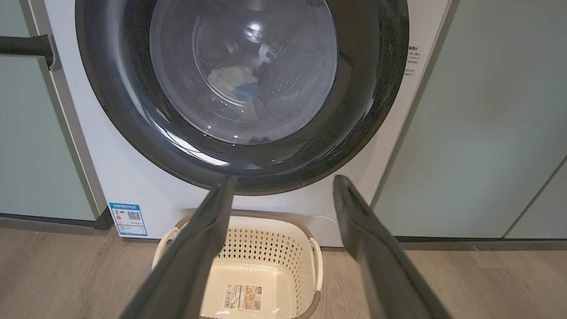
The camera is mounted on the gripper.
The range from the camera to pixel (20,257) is twenty-four inches.
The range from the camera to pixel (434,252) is twenty-nine inches.
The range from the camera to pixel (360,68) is fifteen inches.
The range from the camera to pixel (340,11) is fourteen inches.
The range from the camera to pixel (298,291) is twenty-two inches.
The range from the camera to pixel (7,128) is eighteen inches.
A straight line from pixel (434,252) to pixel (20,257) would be forty-two inches long.
